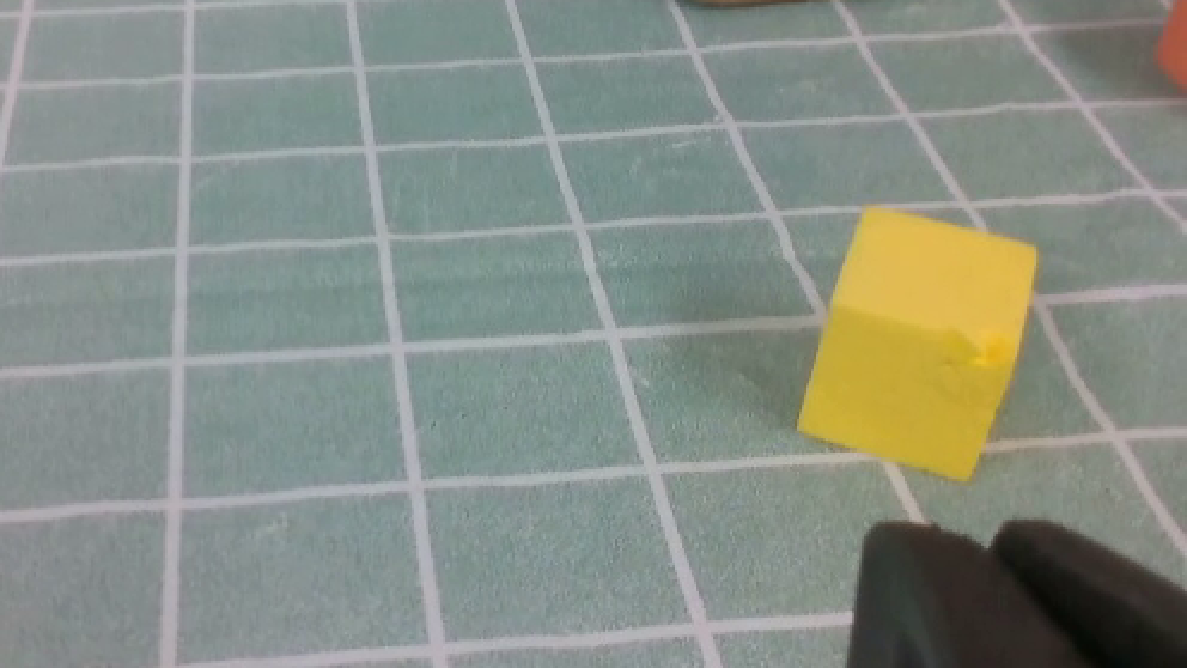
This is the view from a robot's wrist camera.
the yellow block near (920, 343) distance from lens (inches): 11
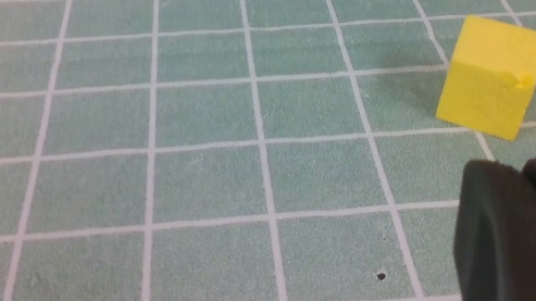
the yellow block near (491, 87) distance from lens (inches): 11
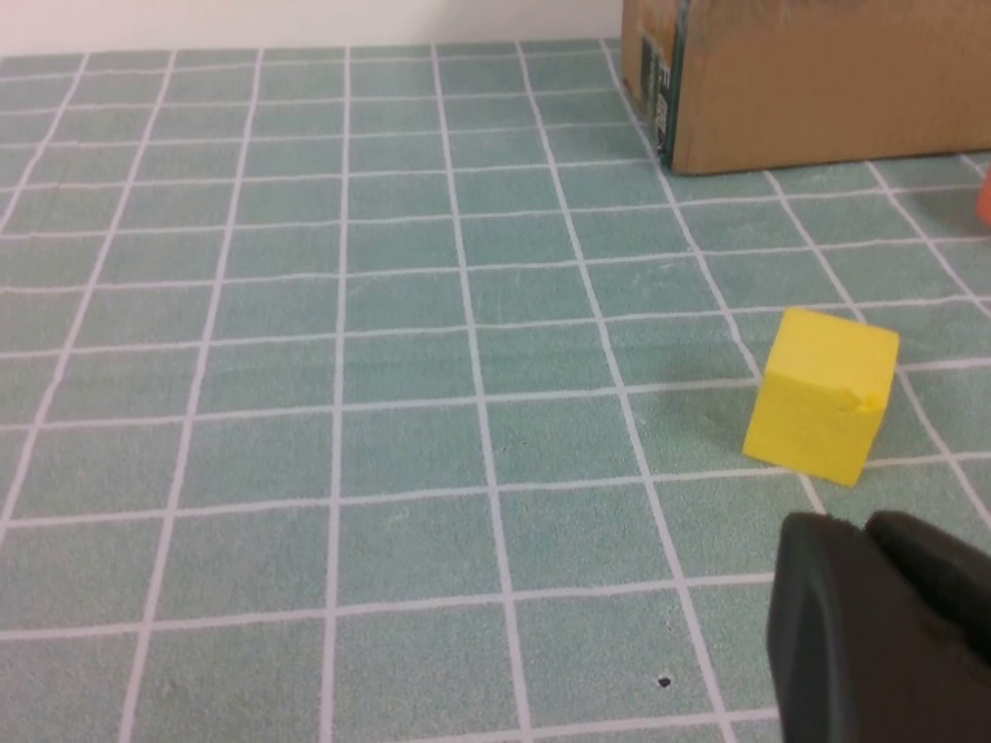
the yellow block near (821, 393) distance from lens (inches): 11
